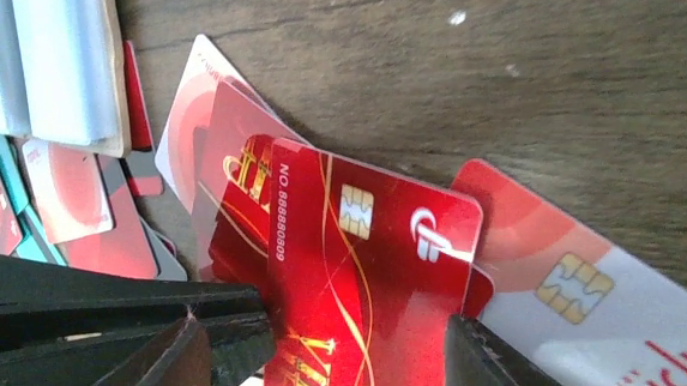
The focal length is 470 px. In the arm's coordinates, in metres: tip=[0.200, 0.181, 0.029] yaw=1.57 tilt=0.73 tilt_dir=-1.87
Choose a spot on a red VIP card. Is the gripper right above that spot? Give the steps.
Red VIP card: at (373, 246)
Spot straight below the gripper: (374, 314)
Gap right in the picture ≈ -0.001 m
Gap up in the picture ≈ 0.017 m
Picture right, in the arm's axes = (cos(yaw), sin(yaw)) = (cos(1.57), sin(1.57)) = (0.001, 1.000)
Picture up, in the arm's axes = (-sin(yaw), cos(yaw)) = (-1.000, 0.001)
Move = gap right × picture right + gap up × picture up = -0.001 × (0.001, 1.000) + 0.017 × (-1.000, 0.001) = (-0.017, -0.001) m
Target = tip + move = (0.200, 0.181) + (-0.017, -0.001) = (0.183, 0.180) m
Distance to move = √((-0.017)² + (-0.001)²) = 0.017 m
Lined up (within 0.02 m)? 0.017 < 0.02, so yes
